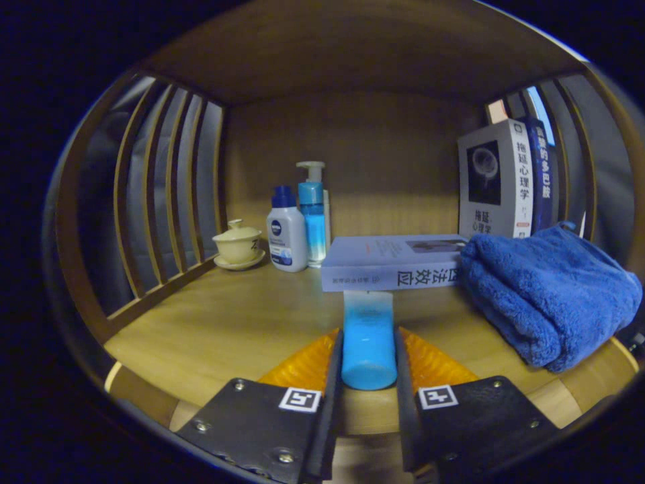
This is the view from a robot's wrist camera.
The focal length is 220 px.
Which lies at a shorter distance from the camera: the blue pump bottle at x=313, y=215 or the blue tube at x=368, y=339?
I'd say the blue tube.
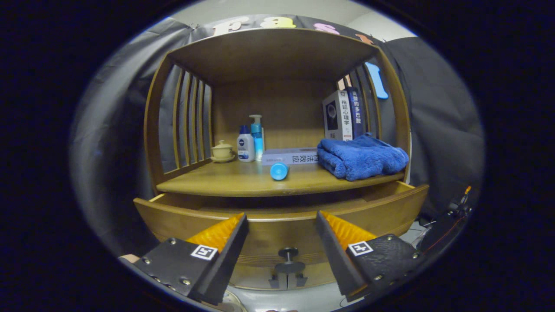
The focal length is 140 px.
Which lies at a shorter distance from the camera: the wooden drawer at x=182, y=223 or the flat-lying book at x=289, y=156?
I'd say the wooden drawer.
